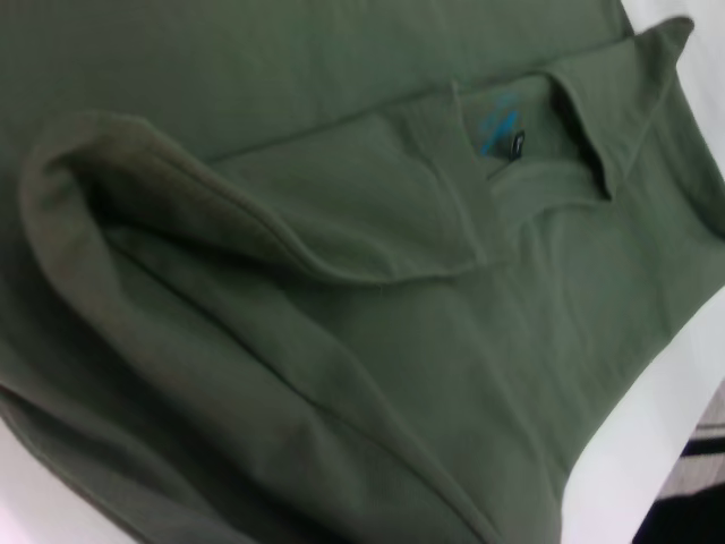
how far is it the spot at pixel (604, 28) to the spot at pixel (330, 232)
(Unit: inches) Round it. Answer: 13
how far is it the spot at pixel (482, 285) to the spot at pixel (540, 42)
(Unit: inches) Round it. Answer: 7
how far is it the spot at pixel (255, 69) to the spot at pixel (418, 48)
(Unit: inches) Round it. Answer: 4
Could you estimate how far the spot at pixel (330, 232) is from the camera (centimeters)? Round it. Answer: 26
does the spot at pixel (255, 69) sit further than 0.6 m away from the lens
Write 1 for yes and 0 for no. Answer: 0
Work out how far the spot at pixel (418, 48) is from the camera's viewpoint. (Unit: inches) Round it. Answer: 13
